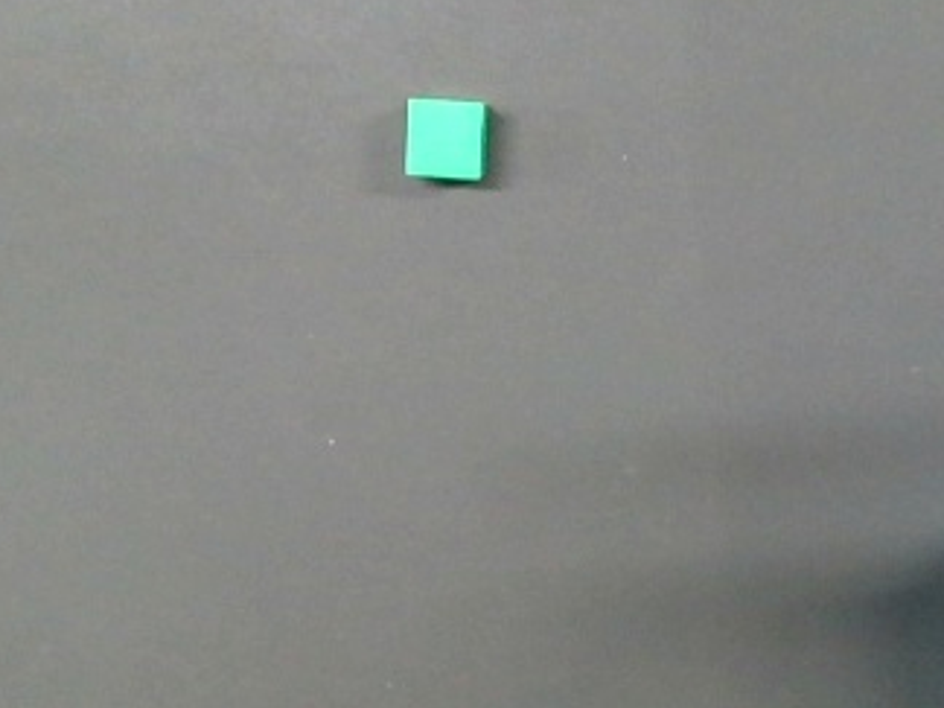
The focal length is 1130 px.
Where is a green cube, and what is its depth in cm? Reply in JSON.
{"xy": [447, 132], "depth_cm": 54.2}
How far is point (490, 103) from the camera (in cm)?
55.4
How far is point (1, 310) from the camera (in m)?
0.58
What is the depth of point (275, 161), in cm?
56.3
